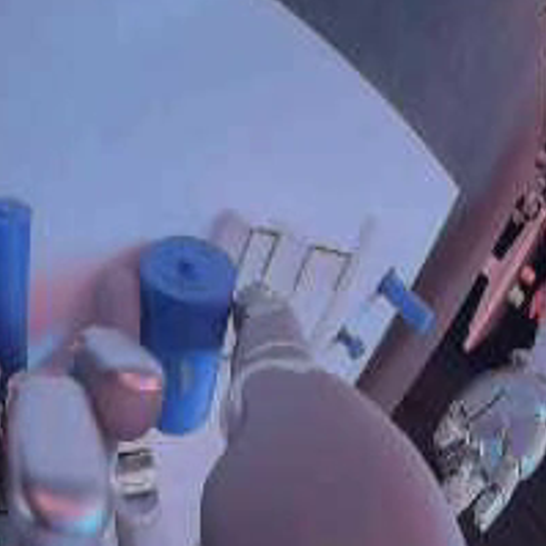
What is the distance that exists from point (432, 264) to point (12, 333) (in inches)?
16.17

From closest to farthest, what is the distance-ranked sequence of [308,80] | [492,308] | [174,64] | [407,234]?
[174,64]
[308,80]
[407,234]
[492,308]

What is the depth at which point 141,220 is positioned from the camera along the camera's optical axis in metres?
0.12

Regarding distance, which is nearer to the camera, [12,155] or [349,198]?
[12,155]

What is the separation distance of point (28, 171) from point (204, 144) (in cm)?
5.8

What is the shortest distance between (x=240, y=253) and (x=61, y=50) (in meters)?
0.10

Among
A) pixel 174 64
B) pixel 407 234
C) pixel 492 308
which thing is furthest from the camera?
pixel 492 308

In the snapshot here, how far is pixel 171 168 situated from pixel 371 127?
119 mm

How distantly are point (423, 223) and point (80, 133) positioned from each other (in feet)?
0.96

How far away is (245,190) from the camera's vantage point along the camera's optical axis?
149 mm

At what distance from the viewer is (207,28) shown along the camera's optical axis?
4.17 inches

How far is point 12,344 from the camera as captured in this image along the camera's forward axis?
8.1 centimetres

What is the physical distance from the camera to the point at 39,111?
0.261ft

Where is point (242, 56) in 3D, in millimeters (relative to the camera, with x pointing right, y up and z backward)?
(-7, 57, -120)

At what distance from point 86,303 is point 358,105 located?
0.14 metres

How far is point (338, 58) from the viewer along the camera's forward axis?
0.509 feet

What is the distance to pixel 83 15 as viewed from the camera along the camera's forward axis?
78mm

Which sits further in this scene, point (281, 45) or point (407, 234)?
point (407, 234)

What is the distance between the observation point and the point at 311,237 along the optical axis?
19.9 cm

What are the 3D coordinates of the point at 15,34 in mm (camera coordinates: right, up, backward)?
(-53, 48, -68)

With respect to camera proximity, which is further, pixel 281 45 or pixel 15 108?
pixel 281 45

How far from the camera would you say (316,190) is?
7.27 inches

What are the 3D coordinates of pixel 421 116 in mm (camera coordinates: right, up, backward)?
(95, 81, -232)
